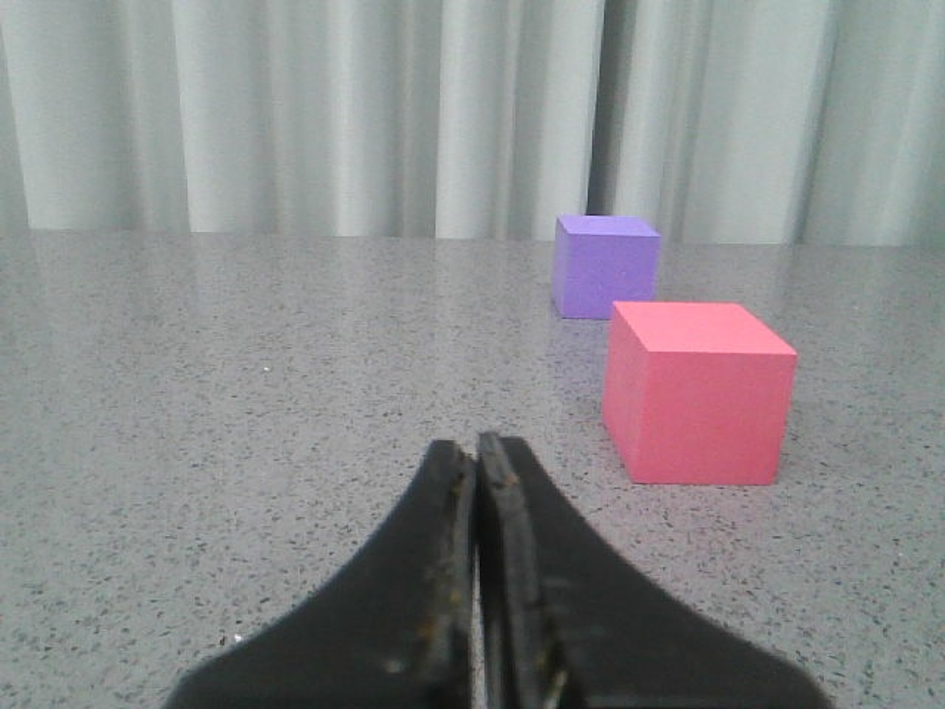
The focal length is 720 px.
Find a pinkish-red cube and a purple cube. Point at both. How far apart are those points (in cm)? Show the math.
Pinkish-red cube: at (700, 375), depth: about 28.8 cm
Purple cube: at (606, 254), depth: about 48.2 cm
Difference across the image: about 6.6 cm
Depth difference = 48.2 - 28.8 = 19.4 cm
Total distance = sqrt(difference across the image^2 + depth difference^2) = sqrt(6.6^2 + 19.4^2) = 20.5 cm
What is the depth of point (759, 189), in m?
0.72
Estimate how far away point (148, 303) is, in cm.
49.7
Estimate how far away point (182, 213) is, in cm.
70.9
